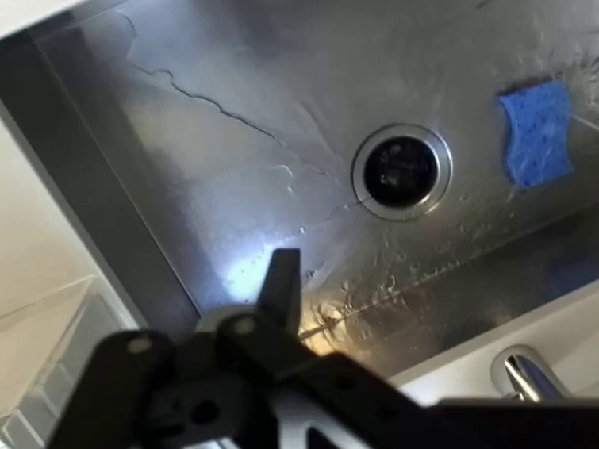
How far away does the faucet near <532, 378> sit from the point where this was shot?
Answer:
0.498 m
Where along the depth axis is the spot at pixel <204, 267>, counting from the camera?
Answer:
0.680 m
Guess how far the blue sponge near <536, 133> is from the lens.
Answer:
0.633 m
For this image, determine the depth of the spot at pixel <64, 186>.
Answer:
0.507 m
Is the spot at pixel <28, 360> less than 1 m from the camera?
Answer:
yes
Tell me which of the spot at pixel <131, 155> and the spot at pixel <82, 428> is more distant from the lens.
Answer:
the spot at pixel <131, 155>
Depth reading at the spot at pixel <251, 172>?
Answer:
0.646 m
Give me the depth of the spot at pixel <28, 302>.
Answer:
0.496 m
